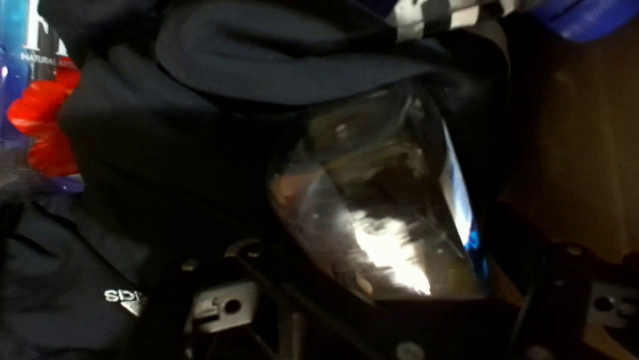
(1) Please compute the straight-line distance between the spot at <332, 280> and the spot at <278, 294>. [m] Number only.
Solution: 0.014
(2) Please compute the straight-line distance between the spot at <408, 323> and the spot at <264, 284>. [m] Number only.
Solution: 0.040
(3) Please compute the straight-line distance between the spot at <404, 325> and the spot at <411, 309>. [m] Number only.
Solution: 0.017
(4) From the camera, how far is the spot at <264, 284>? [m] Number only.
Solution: 0.099
